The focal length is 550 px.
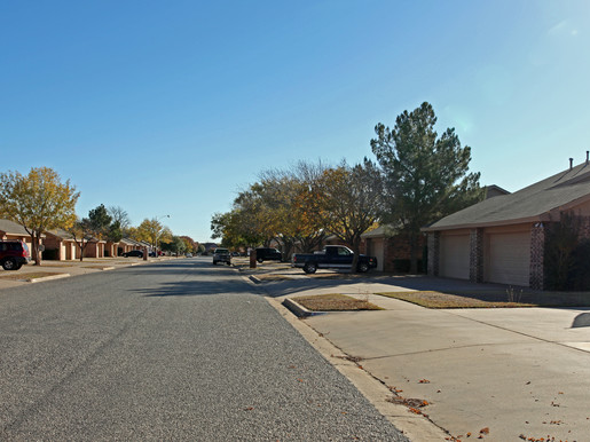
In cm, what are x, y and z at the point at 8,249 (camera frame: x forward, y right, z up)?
(3500, -1767, -174)

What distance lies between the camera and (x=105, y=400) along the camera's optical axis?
6.20 m

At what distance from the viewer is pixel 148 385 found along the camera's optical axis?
6.88 metres

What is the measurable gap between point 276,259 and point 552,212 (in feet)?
154

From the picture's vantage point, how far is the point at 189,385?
6902 mm

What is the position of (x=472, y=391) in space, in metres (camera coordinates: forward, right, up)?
(6.53, 2.12, -2.03)

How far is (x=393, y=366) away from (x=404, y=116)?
92.1 feet

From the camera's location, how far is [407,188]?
1312 inches

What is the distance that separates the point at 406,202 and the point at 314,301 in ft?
59.6

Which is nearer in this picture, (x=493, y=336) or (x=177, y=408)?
(x=177, y=408)

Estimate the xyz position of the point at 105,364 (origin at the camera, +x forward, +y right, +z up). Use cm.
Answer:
(801, -269, -205)

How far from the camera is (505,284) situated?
896 inches

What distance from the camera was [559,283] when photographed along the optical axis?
19076 millimetres

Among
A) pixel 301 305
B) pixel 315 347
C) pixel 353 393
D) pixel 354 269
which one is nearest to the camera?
pixel 353 393

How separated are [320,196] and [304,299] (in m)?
16.5

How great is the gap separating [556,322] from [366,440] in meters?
8.31

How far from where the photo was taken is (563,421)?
525 cm

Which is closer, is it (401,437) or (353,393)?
(401,437)

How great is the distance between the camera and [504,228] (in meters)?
23.0

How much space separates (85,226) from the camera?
229 feet

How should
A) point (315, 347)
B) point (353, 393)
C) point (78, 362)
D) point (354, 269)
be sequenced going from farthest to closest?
point (354, 269)
point (315, 347)
point (78, 362)
point (353, 393)

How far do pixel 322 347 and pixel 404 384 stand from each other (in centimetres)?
289

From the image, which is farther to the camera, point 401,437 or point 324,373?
point 324,373
